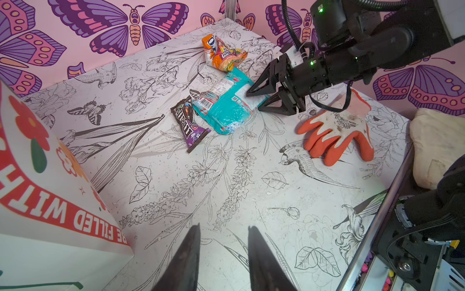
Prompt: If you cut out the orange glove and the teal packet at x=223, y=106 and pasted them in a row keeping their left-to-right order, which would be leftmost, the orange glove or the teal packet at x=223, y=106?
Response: The teal packet

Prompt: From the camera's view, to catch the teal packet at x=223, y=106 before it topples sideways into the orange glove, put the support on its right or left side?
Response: Right

